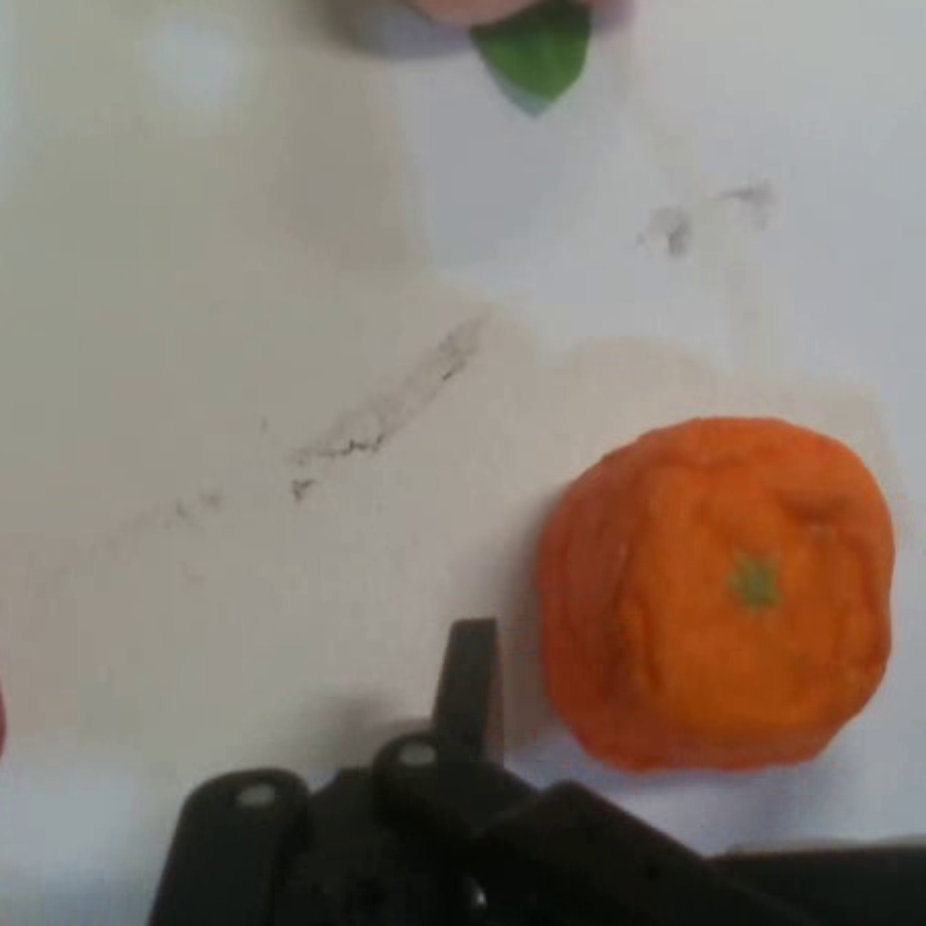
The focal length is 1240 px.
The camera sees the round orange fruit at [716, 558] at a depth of 0.196m.
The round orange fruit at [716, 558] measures 0.059m across.
